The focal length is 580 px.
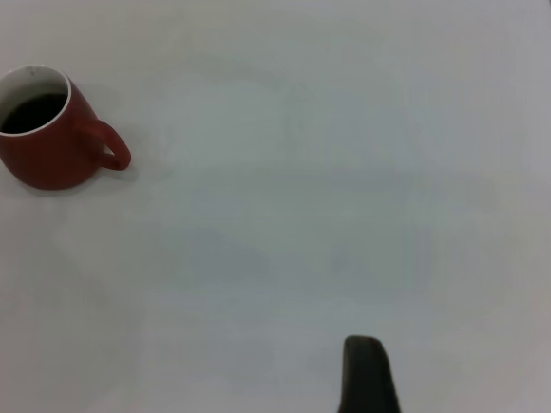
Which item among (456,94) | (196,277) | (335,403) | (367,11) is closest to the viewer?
(335,403)

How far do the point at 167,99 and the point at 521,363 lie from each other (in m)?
0.43

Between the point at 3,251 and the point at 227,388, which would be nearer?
the point at 227,388

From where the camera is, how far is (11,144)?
500 mm

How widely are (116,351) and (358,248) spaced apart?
23.3cm

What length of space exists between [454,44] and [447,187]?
0.630ft

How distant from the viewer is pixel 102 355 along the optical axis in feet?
1.59

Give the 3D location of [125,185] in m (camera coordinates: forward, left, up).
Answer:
(0.572, 0.148, 0.021)

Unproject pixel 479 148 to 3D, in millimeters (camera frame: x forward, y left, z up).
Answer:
(591, -205, 58)

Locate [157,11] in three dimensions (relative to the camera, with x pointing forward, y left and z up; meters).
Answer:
(0.690, 0.140, 0.230)

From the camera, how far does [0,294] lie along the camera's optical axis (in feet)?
1.69

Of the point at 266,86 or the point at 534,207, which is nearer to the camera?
the point at 534,207

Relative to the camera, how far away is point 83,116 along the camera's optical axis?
0.52 m

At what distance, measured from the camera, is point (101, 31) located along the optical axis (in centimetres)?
67.4

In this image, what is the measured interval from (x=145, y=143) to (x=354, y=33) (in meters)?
0.27

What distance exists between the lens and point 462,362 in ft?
1.59

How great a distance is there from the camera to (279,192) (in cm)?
56.6

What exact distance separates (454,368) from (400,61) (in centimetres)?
34.1

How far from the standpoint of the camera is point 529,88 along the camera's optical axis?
24.81 inches

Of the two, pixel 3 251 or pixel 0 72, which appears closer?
pixel 3 251

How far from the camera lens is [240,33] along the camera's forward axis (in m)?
0.67

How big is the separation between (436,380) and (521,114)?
0.30m

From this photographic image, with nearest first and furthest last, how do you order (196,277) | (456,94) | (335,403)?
1. (335,403)
2. (196,277)
3. (456,94)
